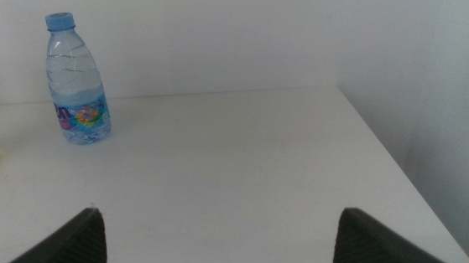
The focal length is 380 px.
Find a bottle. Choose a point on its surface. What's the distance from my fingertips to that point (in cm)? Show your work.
Where the fingertips would meet: at (218, 239), depth ≈ 11.9 cm
Bottle: at (75, 81), depth ≈ 47.7 cm
Forward = object depth - fingertip depth = 47.7 - 11.9 = 35.8 cm
Right of the fingertips ≈ -15.8 cm
Down from the fingertips ≈ -10.2 cm
Distance = √(forward² + right² + down²) = √(35.8² + (-15.8)² + (-10.2)²) = 40.4 cm
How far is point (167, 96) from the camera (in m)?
0.644
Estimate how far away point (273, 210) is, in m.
0.380
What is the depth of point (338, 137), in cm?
49.4
